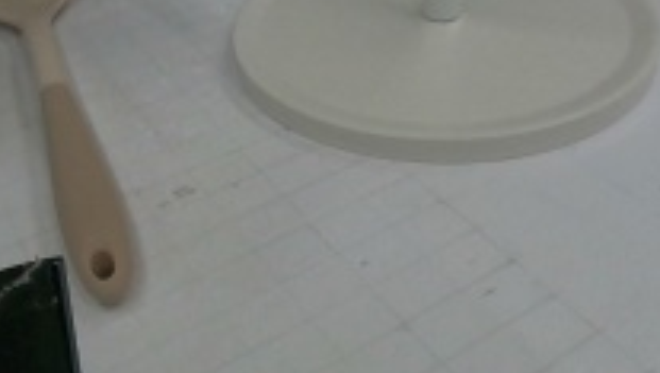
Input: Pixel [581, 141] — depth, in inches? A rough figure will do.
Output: 11 inches
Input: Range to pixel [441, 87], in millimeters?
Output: 307 millimeters
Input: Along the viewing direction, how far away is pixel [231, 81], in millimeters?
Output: 345 millimeters
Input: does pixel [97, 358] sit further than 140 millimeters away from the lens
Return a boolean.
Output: true
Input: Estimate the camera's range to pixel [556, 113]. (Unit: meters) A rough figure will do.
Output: 0.29 meters
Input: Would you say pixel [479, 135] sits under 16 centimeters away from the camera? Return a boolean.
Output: false
